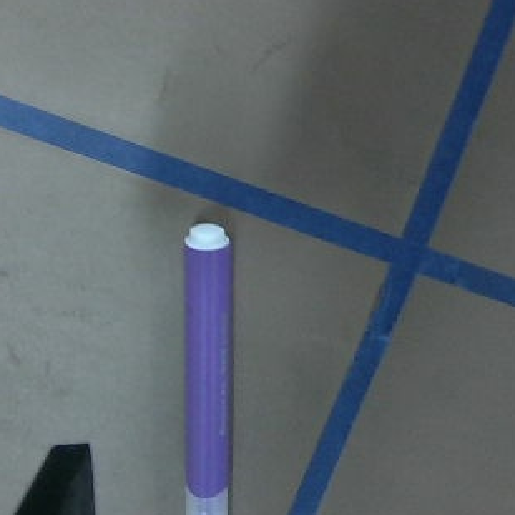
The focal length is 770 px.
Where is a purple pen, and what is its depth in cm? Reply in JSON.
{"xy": [210, 256], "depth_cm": 25.9}
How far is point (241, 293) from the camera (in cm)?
27.5
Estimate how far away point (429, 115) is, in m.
0.266
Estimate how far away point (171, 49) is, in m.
0.257
